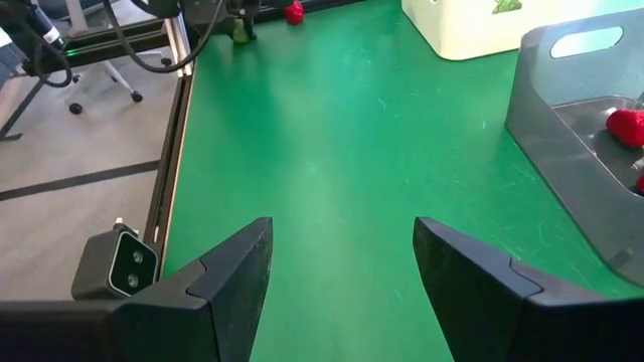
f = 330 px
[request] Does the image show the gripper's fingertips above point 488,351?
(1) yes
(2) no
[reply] (1) yes
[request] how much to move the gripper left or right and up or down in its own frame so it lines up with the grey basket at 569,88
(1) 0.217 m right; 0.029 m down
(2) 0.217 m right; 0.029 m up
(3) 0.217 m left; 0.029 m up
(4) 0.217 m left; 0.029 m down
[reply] (2) 0.217 m right; 0.029 m up
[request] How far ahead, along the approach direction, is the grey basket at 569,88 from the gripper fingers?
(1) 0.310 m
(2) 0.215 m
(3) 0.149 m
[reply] (2) 0.215 m
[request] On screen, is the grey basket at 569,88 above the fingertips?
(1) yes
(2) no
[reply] (1) yes
